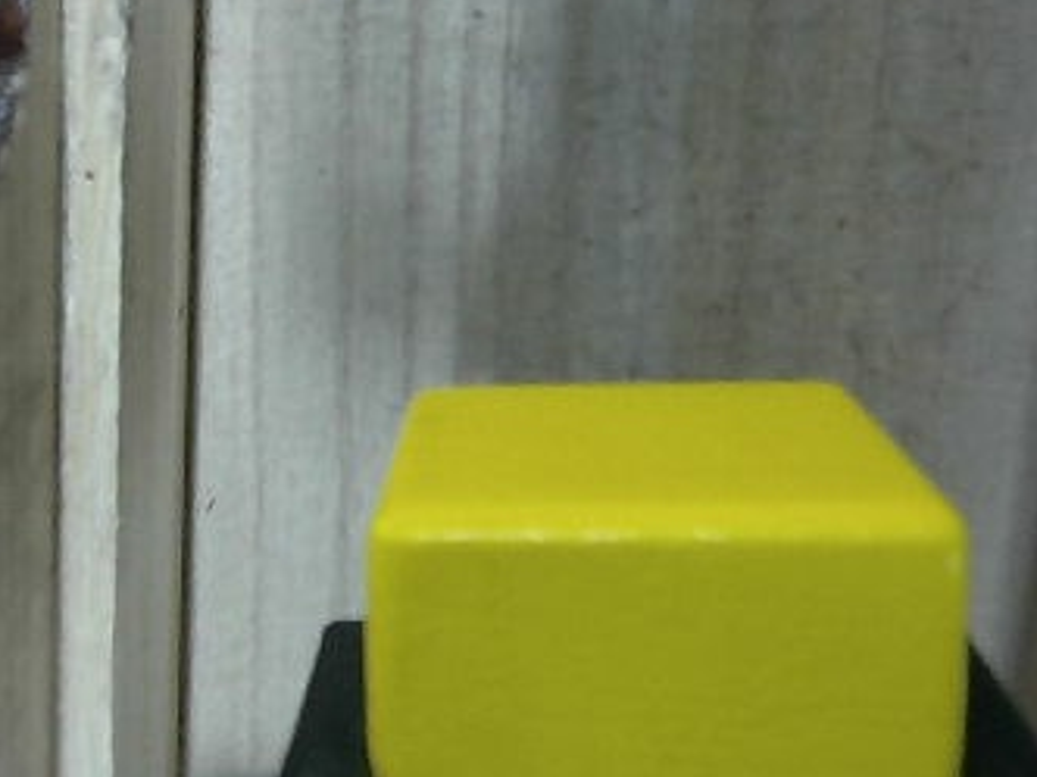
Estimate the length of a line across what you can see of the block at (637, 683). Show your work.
Physical size: about 5.0 cm
Endpoints: (370, 683), (963, 683)
Size in the image = 963 - 370 = 593 px
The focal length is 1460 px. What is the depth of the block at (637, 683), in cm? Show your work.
Distance = focal length * physical size / size in the image = 1460 * 5.0 / 593 = 12.3 cm
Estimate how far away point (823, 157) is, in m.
0.229
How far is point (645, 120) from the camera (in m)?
0.229
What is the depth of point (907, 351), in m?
0.233
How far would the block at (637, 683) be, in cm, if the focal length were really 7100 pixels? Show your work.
Distance = focal length * physical size / size in the image = 7100 * 5.0 / 593 = 59.9 cm
